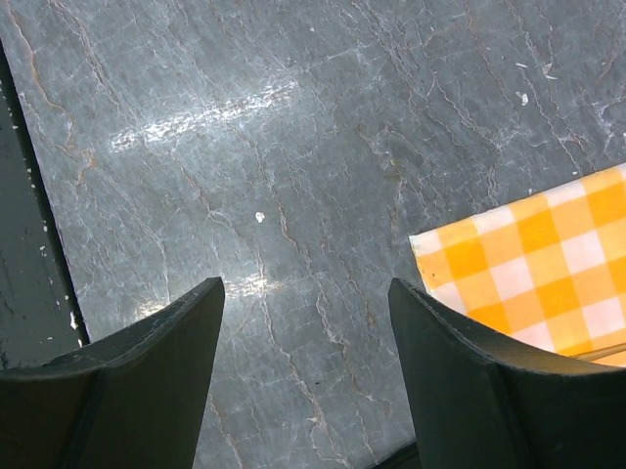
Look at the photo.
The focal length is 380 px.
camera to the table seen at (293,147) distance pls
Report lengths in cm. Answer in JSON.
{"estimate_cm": 27.1}
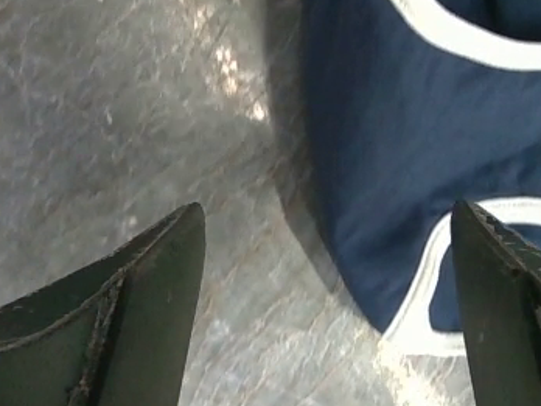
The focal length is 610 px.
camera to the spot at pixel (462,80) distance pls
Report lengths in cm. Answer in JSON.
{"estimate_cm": 16.4}
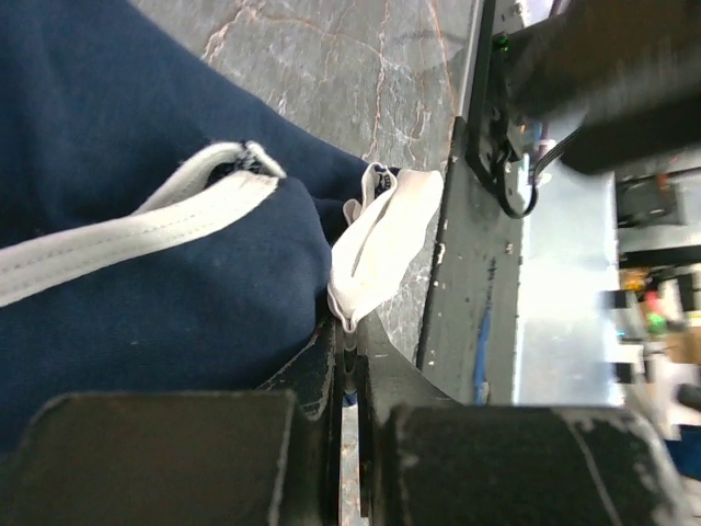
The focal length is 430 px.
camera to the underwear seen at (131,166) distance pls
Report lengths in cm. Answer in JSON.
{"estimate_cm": 10.4}
